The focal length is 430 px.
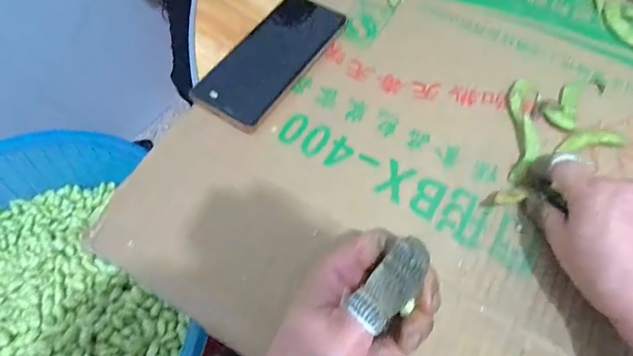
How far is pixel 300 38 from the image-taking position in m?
0.415

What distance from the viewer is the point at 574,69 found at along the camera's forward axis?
1.339 feet

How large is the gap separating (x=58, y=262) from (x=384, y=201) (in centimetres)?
36.6

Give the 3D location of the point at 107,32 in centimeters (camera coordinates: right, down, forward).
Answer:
(-53.5, -37.4, 107.2)

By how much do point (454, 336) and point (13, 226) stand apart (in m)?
0.537

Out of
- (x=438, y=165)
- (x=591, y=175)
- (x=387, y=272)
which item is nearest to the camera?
(x=387, y=272)

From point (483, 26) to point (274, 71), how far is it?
223 millimetres

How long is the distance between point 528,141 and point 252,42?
0.267m

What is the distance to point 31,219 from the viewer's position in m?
0.547

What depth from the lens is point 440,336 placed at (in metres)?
0.299

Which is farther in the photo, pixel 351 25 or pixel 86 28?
pixel 86 28

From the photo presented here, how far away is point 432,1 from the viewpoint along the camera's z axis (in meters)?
0.450

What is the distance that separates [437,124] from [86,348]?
390mm

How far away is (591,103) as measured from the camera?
390mm

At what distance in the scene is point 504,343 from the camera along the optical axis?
0.978ft

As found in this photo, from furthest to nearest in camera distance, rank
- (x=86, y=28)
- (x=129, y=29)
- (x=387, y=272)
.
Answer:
(x=129, y=29)
(x=86, y=28)
(x=387, y=272)

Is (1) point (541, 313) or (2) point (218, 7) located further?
(2) point (218, 7)

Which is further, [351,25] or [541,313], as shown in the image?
[351,25]

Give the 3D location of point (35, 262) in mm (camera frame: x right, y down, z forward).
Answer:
(-307, 91, 468)

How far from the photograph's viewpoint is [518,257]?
12.89 inches

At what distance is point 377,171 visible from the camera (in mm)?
361

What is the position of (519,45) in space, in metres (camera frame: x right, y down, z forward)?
(0.203, -0.132, 0.425)

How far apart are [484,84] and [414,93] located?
0.219 feet
